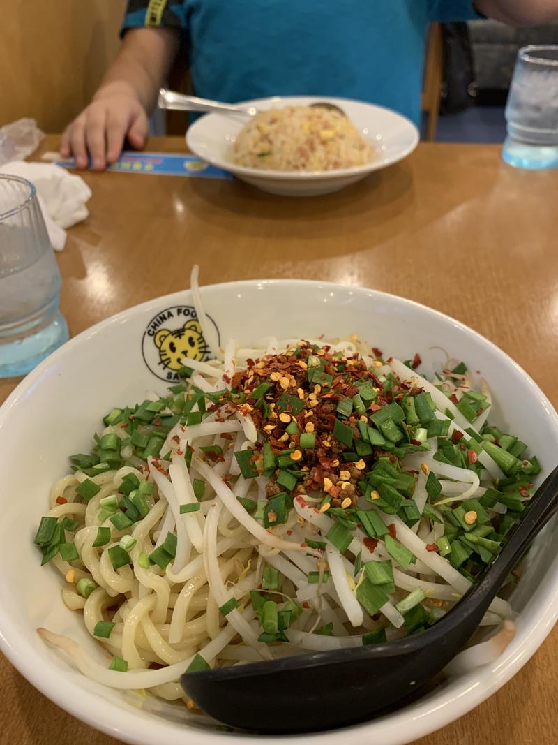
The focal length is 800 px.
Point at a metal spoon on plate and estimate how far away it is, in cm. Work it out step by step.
Pixel: (216, 106)
Opposite edges: (157, 101), (344, 113)
Apparent size = √((344 - 157)² + (113 - 101)²) = 187 px
Actual size ≈ 18.0 cm
Distance = focal length × actual size / apparent size = 800 × 18.0 / 187 = 77.0 cm
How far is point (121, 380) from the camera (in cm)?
47.9
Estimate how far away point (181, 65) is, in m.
0.92
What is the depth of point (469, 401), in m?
0.45
